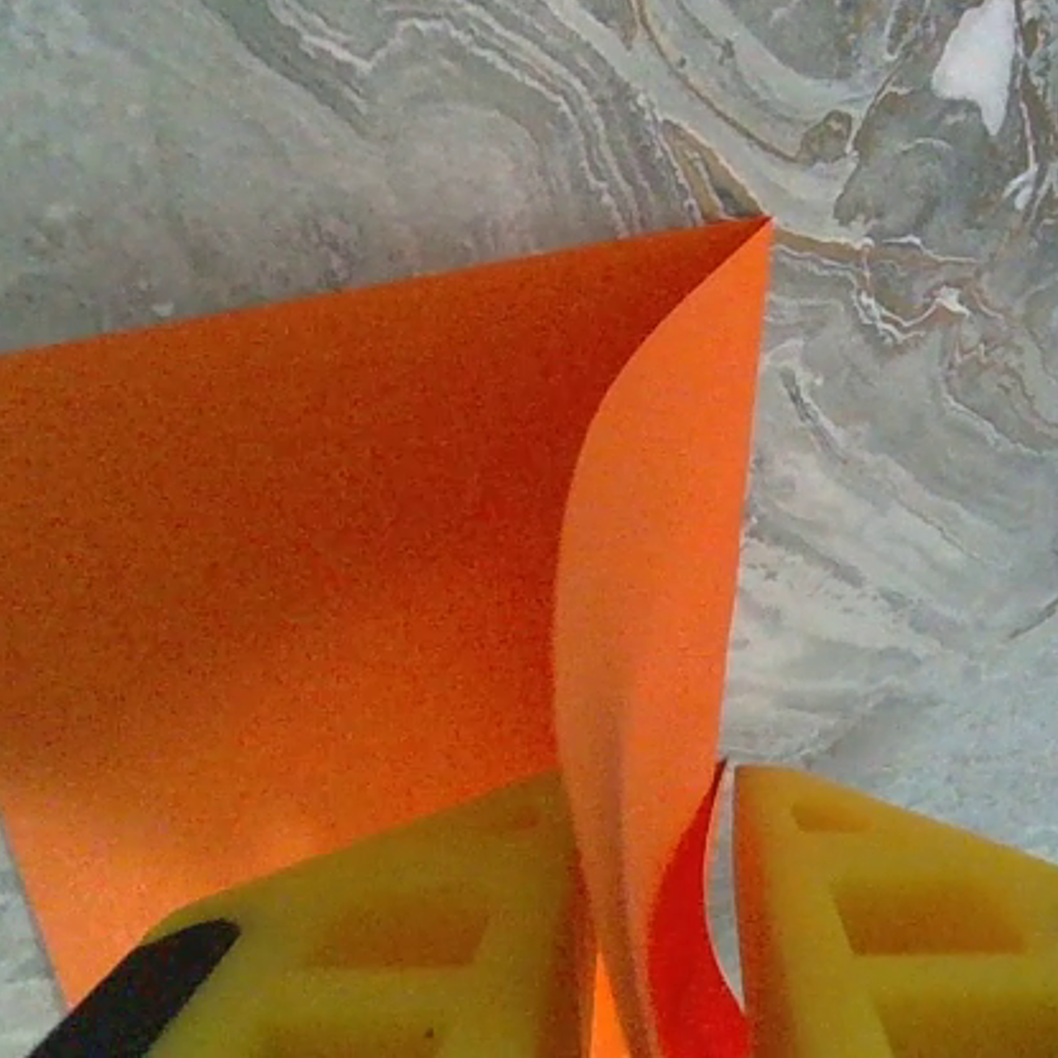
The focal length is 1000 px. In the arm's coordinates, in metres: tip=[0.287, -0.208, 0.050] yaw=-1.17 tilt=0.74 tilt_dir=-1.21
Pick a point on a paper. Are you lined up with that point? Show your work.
Paper: at (258, 577)
Spot straight below the gripper: (459, 646)
Error right in the picture ≈ -0.020 m
Error up in the picture ≈ 0.019 m
Picture right, in the arm's axes = (cos(yaw), sin(yaw)) = (cos(-1.17), sin(-1.17)) = (0.390, -0.921)
Picture up, in the arm's axes = (-sin(yaw), cos(yaw)) = (0.921, 0.390)
Move = error right · picture right + error up · picture up = -0.020 · (0.390, -0.921) + 0.019 · (0.921, 0.390) = (0.010, 0.026) m
Goal = tip + move = (0.287, -0.208) + (0.010, 0.026) = (0.297, -0.182) m
Length of the move = √(0.010² + 0.026²) = 0.028 m
Lined up (within 0.02 m)? 0.028 ≥ 0.02, so no
